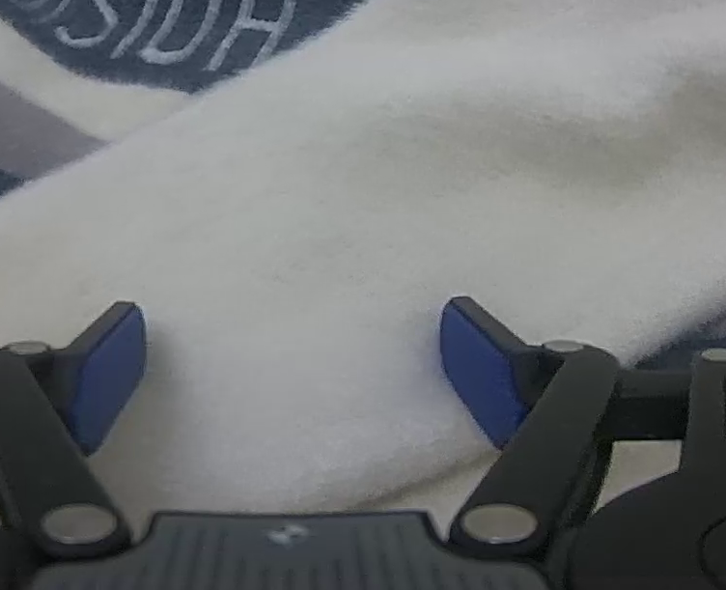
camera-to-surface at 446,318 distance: 14 cm
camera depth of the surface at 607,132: 17 cm
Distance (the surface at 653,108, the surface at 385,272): 8 cm
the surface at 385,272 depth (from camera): 16 cm
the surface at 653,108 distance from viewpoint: 16 cm
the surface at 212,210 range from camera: 16 cm
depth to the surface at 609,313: 15 cm
